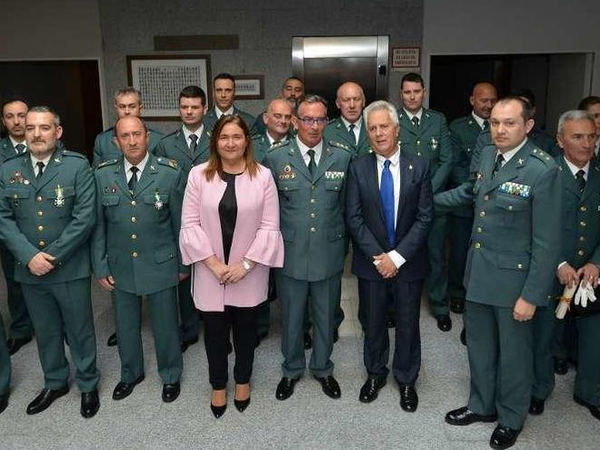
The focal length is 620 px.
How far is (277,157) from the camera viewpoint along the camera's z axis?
3501 mm

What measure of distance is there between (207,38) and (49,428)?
4.55m

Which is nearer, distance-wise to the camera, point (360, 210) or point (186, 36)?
point (360, 210)

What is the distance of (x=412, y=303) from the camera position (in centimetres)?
341

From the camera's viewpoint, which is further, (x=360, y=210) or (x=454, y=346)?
(x=454, y=346)

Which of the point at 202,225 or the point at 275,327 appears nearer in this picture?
the point at 202,225

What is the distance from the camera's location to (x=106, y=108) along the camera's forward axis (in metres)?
6.86

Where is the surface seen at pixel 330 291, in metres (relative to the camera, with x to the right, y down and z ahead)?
(0.17, 0.38, 3.57)

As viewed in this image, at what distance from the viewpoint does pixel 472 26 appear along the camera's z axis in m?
6.58

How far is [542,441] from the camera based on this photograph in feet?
10.4

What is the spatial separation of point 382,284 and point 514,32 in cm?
432

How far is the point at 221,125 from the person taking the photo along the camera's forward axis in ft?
10.3

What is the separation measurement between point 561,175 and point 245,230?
5.05 ft

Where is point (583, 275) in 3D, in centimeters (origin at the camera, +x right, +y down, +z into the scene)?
(146, 26, 322)

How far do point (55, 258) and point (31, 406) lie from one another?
93cm

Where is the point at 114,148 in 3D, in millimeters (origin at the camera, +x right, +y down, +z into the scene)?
(-1335, -548, 4450)

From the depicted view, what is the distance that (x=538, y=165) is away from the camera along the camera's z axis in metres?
2.84

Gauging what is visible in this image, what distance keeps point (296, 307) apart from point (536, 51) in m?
4.56

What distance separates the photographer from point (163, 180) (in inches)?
136

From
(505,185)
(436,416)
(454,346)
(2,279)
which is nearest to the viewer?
(505,185)

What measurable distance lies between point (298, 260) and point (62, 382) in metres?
1.57

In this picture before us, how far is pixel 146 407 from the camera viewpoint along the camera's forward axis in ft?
11.6

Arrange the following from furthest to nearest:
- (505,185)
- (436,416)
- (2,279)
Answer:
(2,279), (436,416), (505,185)
